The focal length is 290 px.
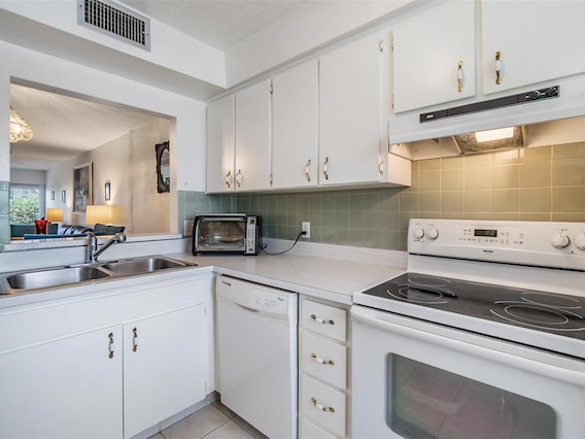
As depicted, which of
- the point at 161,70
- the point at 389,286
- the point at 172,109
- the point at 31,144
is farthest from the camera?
the point at 31,144

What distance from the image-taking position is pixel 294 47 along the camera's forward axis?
170cm

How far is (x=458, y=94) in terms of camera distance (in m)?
1.15

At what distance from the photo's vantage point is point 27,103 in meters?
3.48

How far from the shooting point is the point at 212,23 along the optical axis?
1831 millimetres

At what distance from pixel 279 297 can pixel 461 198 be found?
1.01m

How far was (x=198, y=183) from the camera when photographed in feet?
8.03

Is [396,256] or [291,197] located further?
[291,197]

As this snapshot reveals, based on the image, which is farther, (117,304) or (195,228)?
(195,228)

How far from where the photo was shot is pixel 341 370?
3.79 feet

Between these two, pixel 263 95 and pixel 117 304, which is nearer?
pixel 117 304

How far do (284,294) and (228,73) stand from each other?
167 centimetres

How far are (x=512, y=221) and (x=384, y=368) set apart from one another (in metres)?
0.85

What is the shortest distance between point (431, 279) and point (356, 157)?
2.25 feet

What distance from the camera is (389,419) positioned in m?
1.02

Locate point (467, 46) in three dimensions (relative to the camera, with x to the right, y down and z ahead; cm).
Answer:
(70, -69, 113)

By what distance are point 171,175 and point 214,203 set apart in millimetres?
413

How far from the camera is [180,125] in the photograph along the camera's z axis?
232 cm

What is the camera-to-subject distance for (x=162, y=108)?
2217 mm

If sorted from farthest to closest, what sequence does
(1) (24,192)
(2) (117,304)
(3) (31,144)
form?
(1) (24,192), (3) (31,144), (2) (117,304)

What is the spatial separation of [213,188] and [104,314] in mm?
1226

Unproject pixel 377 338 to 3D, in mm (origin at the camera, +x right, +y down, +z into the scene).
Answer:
(303, 423, 1021)

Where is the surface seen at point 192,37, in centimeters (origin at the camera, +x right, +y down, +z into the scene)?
(-67, -122, 199)
